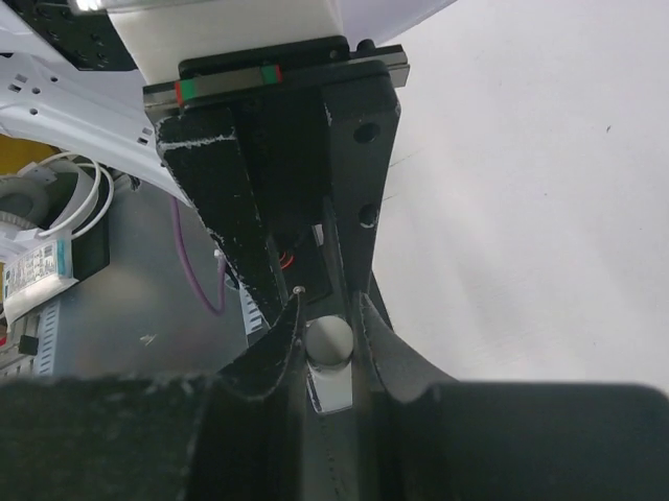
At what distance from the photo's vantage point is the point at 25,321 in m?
0.659

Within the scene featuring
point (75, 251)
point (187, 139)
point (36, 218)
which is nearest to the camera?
point (187, 139)

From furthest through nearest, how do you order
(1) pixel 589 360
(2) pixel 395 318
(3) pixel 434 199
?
1. (3) pixel 434 199
2. (2) pixel 395 318
3. (1) pixel 589 360

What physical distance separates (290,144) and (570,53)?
0.458m

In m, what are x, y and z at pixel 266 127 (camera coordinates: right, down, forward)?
(-0.021, -0.039, 0.123)

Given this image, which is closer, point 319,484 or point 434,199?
point 319,484

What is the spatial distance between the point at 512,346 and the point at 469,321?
0.042m

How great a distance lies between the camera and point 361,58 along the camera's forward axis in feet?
0.382

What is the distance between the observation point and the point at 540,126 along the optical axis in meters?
0.428

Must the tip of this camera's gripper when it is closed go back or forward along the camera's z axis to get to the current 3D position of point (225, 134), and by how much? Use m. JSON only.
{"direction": "back", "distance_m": 0.042}

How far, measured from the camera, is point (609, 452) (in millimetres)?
31

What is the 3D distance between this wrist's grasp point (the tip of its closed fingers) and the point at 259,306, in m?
0.027

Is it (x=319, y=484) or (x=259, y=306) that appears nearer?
(x=259, y=306)

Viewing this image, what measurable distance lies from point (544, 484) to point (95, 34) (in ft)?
0.752

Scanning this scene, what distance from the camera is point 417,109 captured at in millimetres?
508

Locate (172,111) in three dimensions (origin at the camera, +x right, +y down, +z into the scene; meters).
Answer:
(-0.046, -0.041, 0.115)

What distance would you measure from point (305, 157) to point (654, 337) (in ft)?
1.077

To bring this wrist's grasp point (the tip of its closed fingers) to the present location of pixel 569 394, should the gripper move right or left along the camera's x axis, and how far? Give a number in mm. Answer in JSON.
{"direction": "right", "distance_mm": 21}

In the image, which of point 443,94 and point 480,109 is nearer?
point 480,109

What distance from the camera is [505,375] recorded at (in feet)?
1.145

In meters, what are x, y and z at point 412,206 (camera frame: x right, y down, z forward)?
(0.085, -0.055, 0.455)

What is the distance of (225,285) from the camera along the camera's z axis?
1.711 feet

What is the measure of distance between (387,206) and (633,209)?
0.234 meters

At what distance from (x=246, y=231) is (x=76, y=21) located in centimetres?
13.2

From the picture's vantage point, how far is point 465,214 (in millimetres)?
424

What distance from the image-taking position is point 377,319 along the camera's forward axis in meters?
0.114

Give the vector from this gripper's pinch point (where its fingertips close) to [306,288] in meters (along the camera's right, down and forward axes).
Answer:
(-0.031, 0.019, 0.310)
